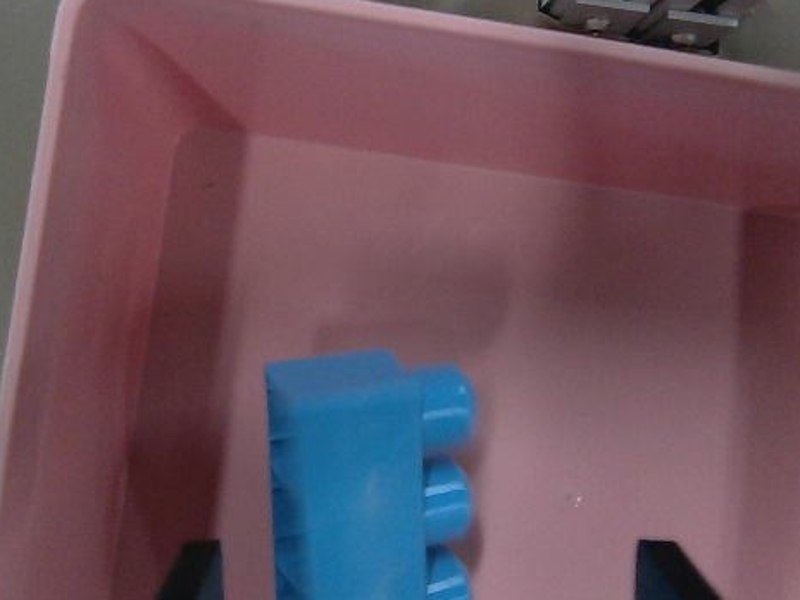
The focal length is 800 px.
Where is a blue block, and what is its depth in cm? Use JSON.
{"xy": [368, 495], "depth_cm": 22.9}
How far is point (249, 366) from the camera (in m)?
0.272
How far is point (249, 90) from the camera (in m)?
0.236
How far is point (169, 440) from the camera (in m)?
0.268
